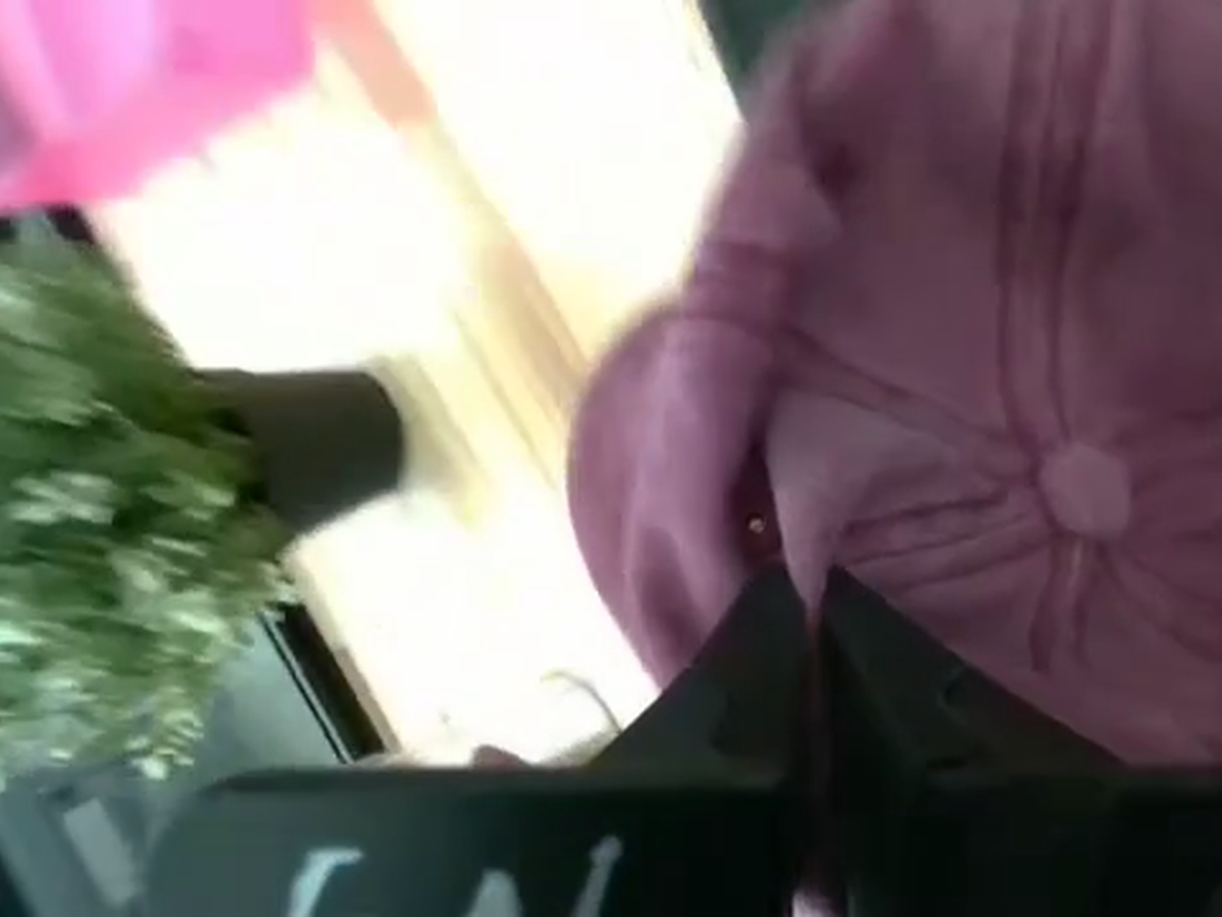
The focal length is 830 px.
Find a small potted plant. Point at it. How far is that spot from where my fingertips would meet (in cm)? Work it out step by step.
Where the fingertips would meet: pixel (806, 610), depth ≈ 11.0 cm
Small potted plant: pixel (120, 472), depth ≈ 24.5 cm
Ahead = object depth − fingertip depth = 24.5 − 11.0 = 13.5 cm
Right of the fingertips ≈ -19.3 cm
Down from the fingertips ≈ -1.7 cm
Distance = √(ahead² + right² + down²) = √(13.5² + (-19.3)² + (-1.7)²) = 23.6 cm
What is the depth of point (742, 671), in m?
0.074
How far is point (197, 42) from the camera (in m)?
0.321
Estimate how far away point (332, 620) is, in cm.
46.4
